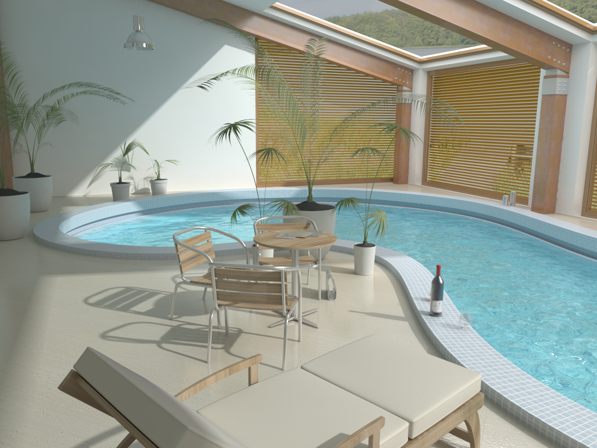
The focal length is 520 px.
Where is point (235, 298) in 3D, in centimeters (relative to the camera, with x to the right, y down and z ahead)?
(-44, 52, 362)

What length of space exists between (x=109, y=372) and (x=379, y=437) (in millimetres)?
1073

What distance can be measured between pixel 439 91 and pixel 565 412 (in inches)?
465

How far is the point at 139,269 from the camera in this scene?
5930 millimetres

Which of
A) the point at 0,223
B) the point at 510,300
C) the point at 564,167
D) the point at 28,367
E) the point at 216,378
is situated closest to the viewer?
the point at 216,378

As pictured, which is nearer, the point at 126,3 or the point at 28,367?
the point at 28,367

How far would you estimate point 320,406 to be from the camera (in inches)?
89.2

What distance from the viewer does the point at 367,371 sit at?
2.60m

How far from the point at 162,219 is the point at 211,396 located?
7592mm

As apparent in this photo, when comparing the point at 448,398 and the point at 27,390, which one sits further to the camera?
the point at 27,390

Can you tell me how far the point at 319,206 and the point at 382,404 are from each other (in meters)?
4.03

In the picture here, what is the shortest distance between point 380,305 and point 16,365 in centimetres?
299

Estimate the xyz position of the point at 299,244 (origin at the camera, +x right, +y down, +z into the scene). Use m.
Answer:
(0.01, 0.16, 4.08)

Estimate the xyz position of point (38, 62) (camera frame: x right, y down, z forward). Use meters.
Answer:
(-5.46, -3.38, 10.84)

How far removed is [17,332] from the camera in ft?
13.6

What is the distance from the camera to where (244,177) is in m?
12.9

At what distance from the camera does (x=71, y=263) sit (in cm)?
615

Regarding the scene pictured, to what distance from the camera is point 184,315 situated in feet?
14.9

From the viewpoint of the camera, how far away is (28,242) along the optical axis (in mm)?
7155

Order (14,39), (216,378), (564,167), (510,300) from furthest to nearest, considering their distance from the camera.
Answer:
(14,39) > (564,167) > (510,300) > (216,378)

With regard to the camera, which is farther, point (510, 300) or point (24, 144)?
point (24, 144)

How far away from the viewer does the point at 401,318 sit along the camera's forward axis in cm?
449

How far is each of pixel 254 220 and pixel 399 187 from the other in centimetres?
490
